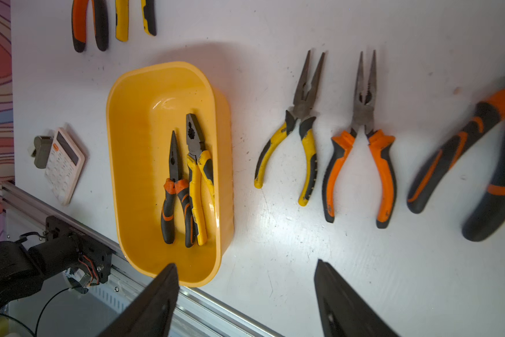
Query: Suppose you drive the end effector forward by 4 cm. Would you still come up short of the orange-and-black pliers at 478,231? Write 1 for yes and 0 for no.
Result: 1
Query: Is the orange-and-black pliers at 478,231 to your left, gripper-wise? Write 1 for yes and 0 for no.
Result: 0
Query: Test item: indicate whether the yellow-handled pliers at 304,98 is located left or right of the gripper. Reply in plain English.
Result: The side of the gripper that the yellow-handled pliers at 304,98 is on is the right.
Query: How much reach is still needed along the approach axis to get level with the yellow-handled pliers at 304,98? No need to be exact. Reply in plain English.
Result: The forward offset of the yellow-handled pliers at 304,98 from the gripper's fingertips along the gripper's axis is 17 cm.
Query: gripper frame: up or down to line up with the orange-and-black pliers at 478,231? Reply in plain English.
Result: To aim directly at the orange-and-black pliers at 478,231, the end effector must shift, in its own frame, down.
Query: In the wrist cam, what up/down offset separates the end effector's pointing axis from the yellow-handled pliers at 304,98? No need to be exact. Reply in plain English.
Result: In the tool frame, the up-or-down offset from the tool line to the yellow-handled pliers at 304,98 is 5 cm up.
